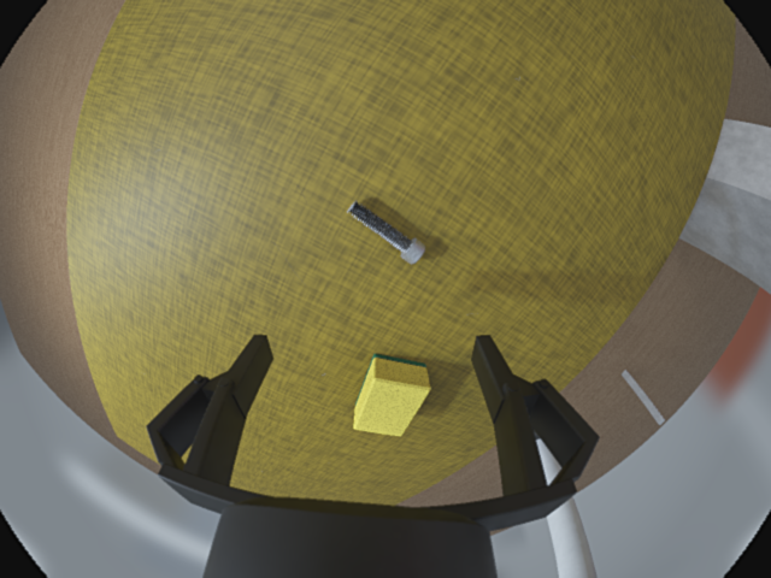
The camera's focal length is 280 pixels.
Ignoring sideways offset, the spot at (422,226) is ahead of the fingertips along the tool axis by 10.3 centimeters.
To bring the fingertips to the bolt, the gripper must move 0.5 centimeters to the right, 4.1 centimeters up and 8.8 centimeters forward.
Right now, the sponge is 12.8 centimeters from the gripper tips.
The approach-axis offset between the TCP and the spot at (355,424) is 6.5 centimeters.
